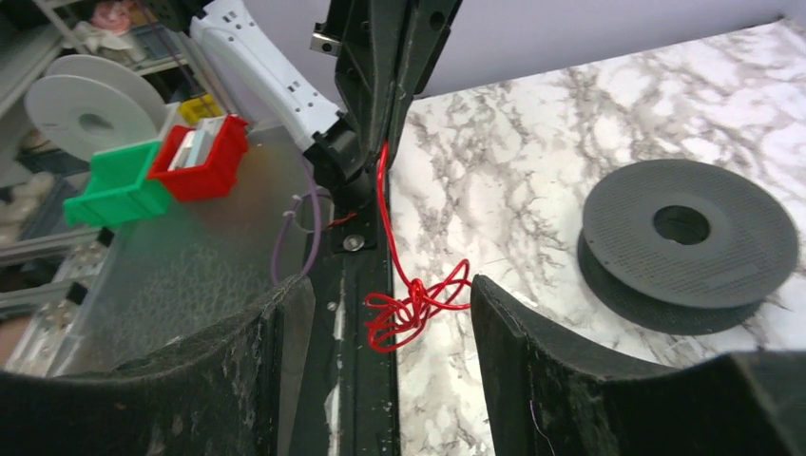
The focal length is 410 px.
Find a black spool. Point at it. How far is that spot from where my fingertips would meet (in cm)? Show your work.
Where the fingertips would meet: at (390, 283), depth ≈ 14.9 cm
Black spool: at (646, 237), depth ≈ 43.6 cm
Ahead = object depth - fingertip depth = 43.6 - 14.9 = 28.7 cm
Right of the fingertips ≈ 26.3 cm
Down from the fingertips ≈ -1.1 cm
Straight-line distance = √(ahead² + right² + down²) = √(28.7² + 26.3² + (-1.1)²) = 38.9 cm
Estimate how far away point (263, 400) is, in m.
0.096
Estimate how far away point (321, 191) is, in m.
0.691
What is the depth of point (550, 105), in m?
0.701
